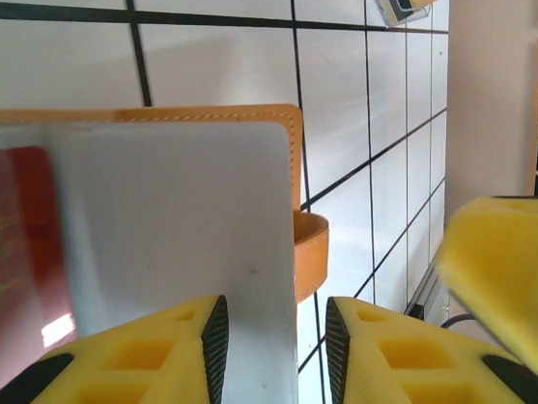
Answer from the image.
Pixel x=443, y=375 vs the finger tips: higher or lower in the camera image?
Pixel x=443, y=375 is lower in the camera image.

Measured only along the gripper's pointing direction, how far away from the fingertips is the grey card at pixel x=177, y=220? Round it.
0.01 meters from the fingertips.

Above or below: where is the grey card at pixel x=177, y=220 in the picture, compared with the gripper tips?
In the picture, the grey card at pixel x=177, y=220 is above the gripper tips.

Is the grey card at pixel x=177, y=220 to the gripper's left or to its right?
I'd say left.

